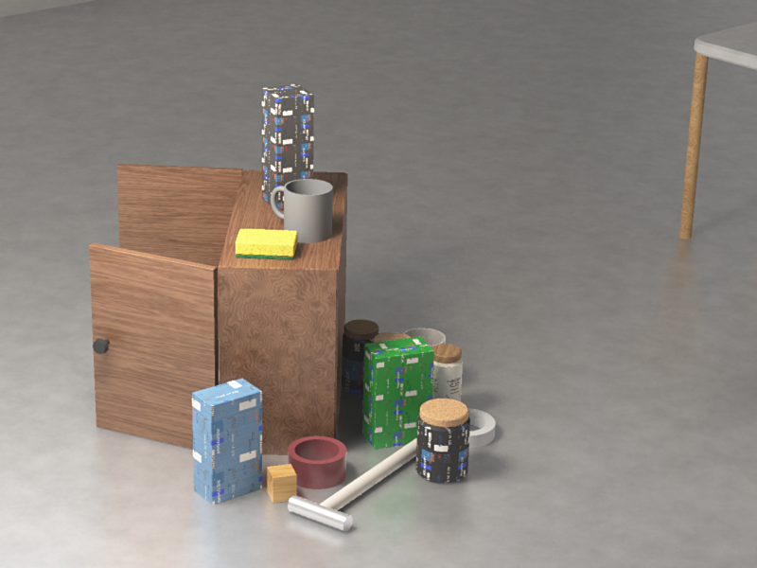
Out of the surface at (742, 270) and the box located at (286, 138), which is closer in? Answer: box located at (286, 138)
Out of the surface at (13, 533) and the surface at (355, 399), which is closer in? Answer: surface at (13, 533)
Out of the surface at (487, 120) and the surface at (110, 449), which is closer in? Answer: surface at (110, 449)
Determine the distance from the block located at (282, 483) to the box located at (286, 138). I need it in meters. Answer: 0.63
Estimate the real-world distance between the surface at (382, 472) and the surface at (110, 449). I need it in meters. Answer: 0.48
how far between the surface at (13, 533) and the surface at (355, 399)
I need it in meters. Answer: 0.74
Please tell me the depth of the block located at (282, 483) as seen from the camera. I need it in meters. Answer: 3.02
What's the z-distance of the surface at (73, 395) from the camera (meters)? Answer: 3.38
